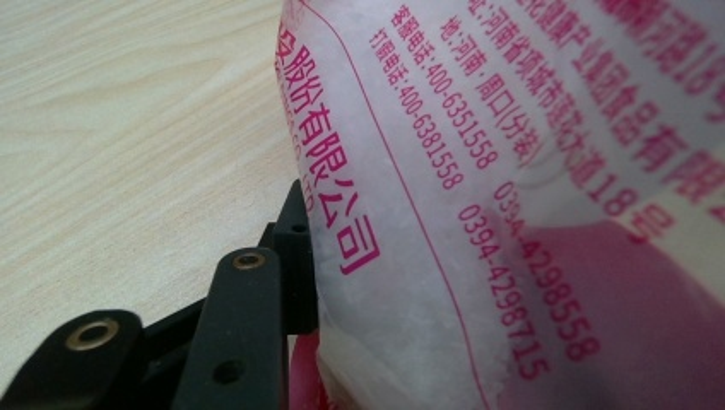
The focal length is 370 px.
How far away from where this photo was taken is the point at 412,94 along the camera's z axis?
67mm

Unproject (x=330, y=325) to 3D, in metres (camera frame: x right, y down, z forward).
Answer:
(-0.006, 0.021, 0.066)

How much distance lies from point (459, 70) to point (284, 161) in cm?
7.9

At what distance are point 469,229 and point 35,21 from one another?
0.211 m

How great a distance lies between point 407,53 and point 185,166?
0.091m

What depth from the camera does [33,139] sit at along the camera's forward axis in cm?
13.2

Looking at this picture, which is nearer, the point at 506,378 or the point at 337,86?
the point at 506,378

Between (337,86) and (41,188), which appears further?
(41,188)

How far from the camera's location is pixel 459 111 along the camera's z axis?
0.201 feet

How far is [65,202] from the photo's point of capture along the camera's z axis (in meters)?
0.119

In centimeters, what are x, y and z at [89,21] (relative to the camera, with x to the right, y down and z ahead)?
(-12.1, -8.2, 16.4)

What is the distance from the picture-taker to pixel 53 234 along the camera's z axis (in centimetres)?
11.4

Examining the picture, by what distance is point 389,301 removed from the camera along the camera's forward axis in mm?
60

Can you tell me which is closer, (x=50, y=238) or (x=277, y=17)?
(x=50, y=238)

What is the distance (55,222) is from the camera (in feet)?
0.380

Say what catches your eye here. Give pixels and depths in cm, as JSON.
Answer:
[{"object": "bag", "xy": [529, 197], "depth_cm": 5.2}]

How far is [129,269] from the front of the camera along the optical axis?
10.9 centimetres

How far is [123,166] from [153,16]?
0.083 m
